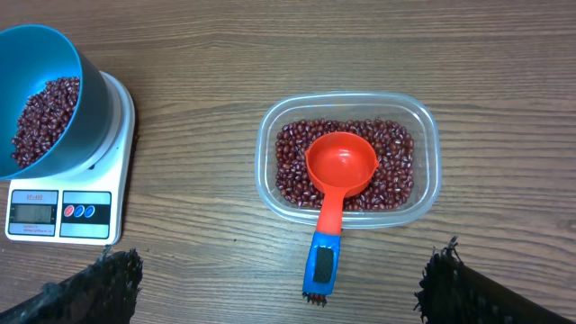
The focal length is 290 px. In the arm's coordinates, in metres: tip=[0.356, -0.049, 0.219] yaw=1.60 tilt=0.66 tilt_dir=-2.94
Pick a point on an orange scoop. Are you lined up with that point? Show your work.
Orange scoop: at (340, 154)
Where the gripper would land if lowered straight down: (311, 243)
Error right in the image: about 0.029 m
Error up in the image: about 0.085 m
Image right, in the arm's axes = (cos(yaw), sin(yaw)) = (cos(1.60), sin(1.60)) = (-0.029, 1.000)
Image up, in the arm's axes = (-sin(yaw), cos(yaw)) = (-1.000, -0.029)
Move = error right * image right + error up * image up = 0.029 * (-0.029, 1.000) + 0.085 * (-1.000, -0.029) = (-0.086, 0.027) m
Target = tip + move = (0.356, -0.049) + (-0.086, 0.027) = (0.270, -0.022) m
Length of the move = sqrt((-0.086)^2 + 0.027^2) = 0.090 m
Lined up (within 0.02 m)? 0.090 >= 0.02, so no
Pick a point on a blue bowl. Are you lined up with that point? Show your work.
Blue bowl: at (40, 58)
Where the gripper would land if lowered straight down: (311, 243)
Error right in the image: about -0.320 m
Error up in the image: about 0.208 m
Image right, in the arm's axes = (cos(yaw), sin(yaw)) = (cos(1.60), sin(1.60)) = (-0.029, 1.000)
Image up, in the arm's axes = (-sin(yaw), cos(yaw)) = (-1.000, -0.029)
Move = error right * image right + error up * image up = -0.320 * (-0.029, 1.000) + 0.208 * (-1.000, -0.029) = (-0.199, -0.326) m
Target = tip + move = (0.356, -0.049) + (-0.199, -0.326) = (0.157, -0.375) m
Length of the move = sqrt((-0.199)^2 + (-0.326)^2) = 0.382 m
Lined up (within 0.02 m)? 0.382 >= 0.02, so no
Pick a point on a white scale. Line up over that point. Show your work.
White scale: at (65, 205)
Where the gripper would land if lowered straight down: (311, 243)
Error right in the image: about -0.303 m
Error up in the image: about 0.037 m
Image right, in the arm's axes = (cos(yaw), sin(yaw)) = (cos(1.60), sin(1.60)) = (-0.029, 1.000)
Image up, in the arm's axes = (-sin(yaw), cos(yaw)) = (-1.000, -0.029)
Move = error right * image right + error up * image up = -0.303 * (-0.029, 1.000) + 0.037 * (-1.000, -0.029) = (-0.028, -0.304) m
Target = tip + move = (0.356, -0.049) + (-0.028, -0.304) = (0.328, -0.353) m
Length of the move = sqrt((-0.028)^2 + (-0.304)^2) = 0.305 m
Lined up to begin with (within 0.02 m)? 0.305 >= 0.02, so no
